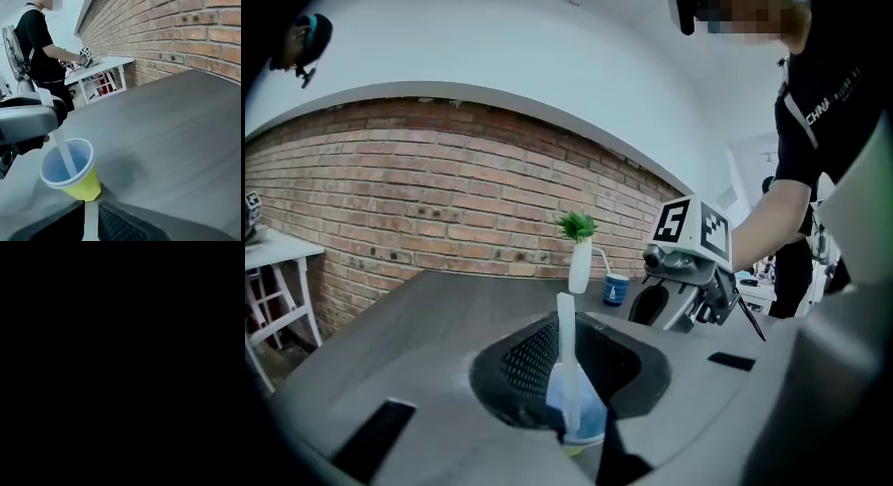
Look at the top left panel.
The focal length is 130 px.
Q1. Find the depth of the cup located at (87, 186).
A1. 14.9 cm

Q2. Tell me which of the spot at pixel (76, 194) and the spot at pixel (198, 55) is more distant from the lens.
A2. the spot at pixel (198, 55)

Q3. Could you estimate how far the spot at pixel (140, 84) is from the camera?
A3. 115.5 cm

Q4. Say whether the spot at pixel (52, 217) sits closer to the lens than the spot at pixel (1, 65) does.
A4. yes

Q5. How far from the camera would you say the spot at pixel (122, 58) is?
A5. 116.6 cm

